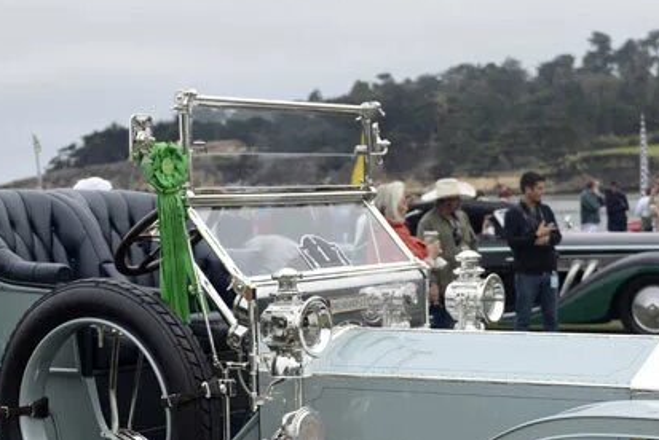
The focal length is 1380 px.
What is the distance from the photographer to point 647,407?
11.8 ft

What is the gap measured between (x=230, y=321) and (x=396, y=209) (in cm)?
242

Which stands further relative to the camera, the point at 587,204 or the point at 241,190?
the point at 587,204

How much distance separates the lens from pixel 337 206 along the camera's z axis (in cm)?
539

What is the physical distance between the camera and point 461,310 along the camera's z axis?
17.2 ft

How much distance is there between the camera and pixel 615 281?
1384cm

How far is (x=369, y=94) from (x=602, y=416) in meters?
2.48

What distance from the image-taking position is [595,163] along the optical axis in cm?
2537

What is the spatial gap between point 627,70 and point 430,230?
72.1ft

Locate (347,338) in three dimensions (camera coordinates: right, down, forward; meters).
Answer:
(0.06, 0.39, 4.56)

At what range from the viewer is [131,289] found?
4322mm

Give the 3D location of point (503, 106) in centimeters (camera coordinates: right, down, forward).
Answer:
(159, -104, 1273)

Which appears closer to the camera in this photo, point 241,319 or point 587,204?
point 241,319

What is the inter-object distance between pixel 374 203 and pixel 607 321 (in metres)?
9.14

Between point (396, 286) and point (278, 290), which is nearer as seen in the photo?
point (278, 290)

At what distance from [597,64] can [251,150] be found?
2532cm

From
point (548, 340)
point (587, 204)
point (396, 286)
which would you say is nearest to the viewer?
point (548, 340)

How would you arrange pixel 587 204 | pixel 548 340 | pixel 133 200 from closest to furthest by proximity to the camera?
pixel 548 340
pixel 133 200
pixel 587 204

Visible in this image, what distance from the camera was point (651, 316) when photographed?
44.7ft

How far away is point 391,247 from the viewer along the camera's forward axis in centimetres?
544

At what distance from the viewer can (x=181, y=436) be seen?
4.13 metres

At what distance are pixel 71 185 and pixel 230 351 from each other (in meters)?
2.23

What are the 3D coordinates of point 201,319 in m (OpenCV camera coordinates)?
(-0.45, 0.35, 4.82)
